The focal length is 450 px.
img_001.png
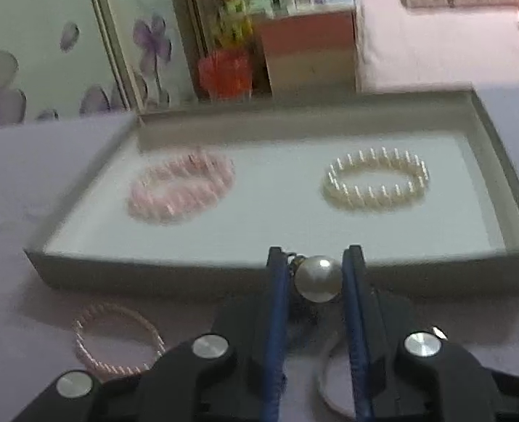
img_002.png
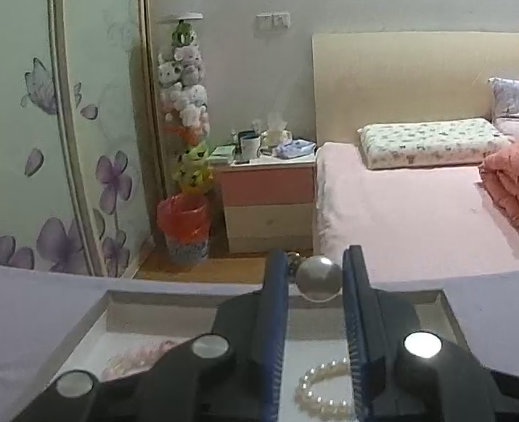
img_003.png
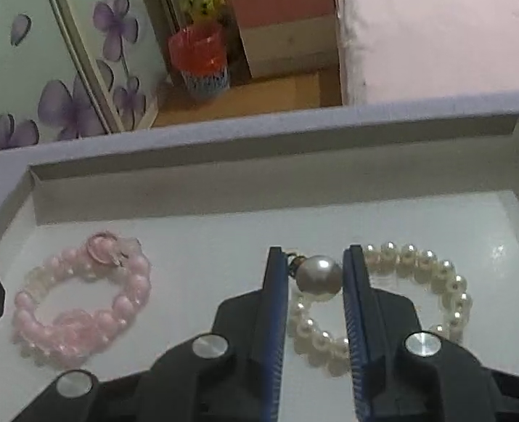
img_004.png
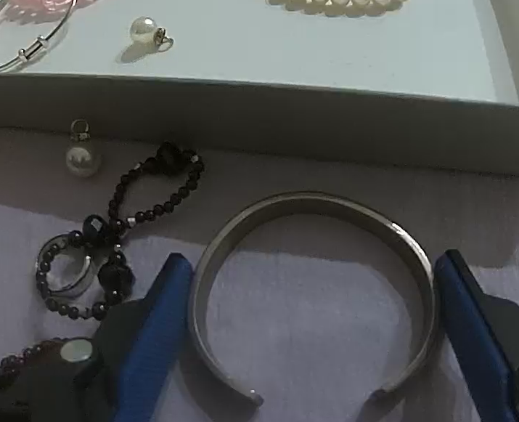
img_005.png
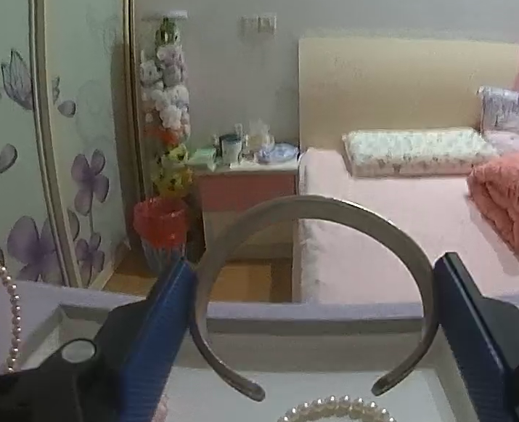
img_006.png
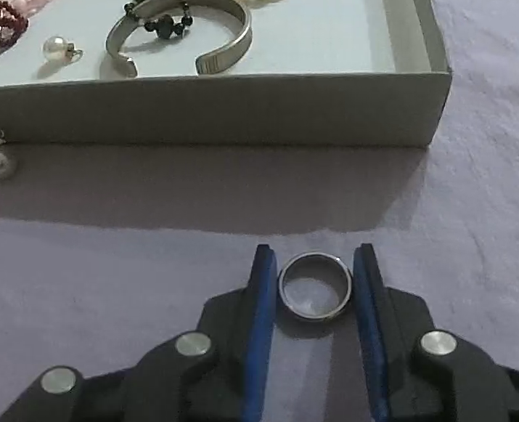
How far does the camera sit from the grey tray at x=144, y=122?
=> Roughly 15.0 centimetres.
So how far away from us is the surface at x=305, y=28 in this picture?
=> Roughly 19.3 centimetres.
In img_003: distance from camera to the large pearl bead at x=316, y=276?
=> Roughly 12.2 centimetres.
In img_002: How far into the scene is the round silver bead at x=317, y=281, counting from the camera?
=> Roughly 12.2 centimetres.
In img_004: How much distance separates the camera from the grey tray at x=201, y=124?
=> Roughly 14.0 centimetres.
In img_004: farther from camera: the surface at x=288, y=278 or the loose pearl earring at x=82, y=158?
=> The loose pearl earring at x=82, y=158.
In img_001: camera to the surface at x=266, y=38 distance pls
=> Roughly 197.1 centimetres.
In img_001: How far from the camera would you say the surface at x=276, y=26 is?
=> Roughly 192.3 centimetres.
